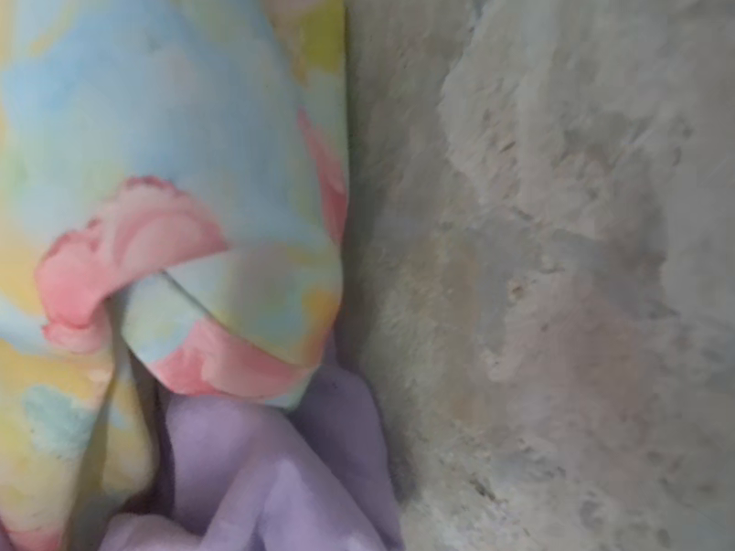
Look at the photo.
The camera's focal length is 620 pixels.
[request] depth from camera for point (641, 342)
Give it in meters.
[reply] 0.107 m
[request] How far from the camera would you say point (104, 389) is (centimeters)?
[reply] 10.9 cm
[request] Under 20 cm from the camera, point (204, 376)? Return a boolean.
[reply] True
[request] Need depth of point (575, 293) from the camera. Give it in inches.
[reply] 4.5 in
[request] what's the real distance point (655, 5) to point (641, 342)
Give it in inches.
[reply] 1.8 in
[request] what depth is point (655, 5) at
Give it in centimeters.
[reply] 10.1 cm
